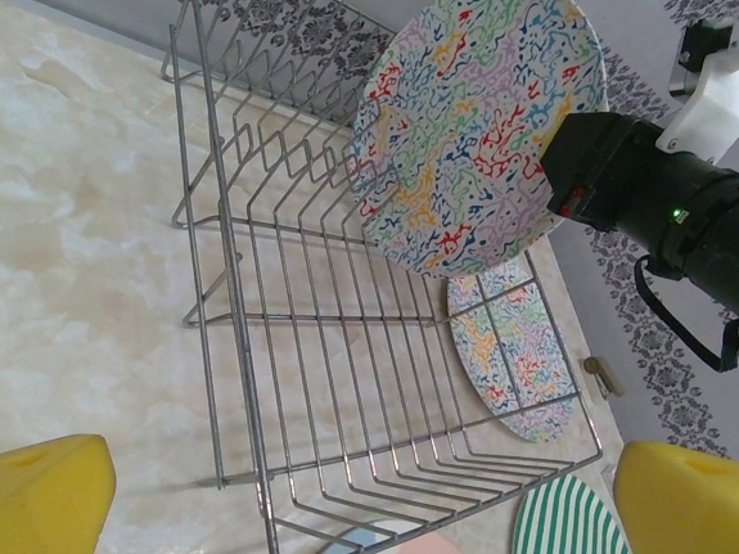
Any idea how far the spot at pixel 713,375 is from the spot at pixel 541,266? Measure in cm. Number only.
28.6
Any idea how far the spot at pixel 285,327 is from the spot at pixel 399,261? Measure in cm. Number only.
11.8
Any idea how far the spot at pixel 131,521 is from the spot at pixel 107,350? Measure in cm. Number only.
10.4
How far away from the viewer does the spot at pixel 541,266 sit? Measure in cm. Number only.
80.1
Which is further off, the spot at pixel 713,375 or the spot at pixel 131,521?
spot at pixel 713,375
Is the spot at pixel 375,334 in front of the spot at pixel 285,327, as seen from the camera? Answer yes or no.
no
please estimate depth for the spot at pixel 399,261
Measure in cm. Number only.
46.1
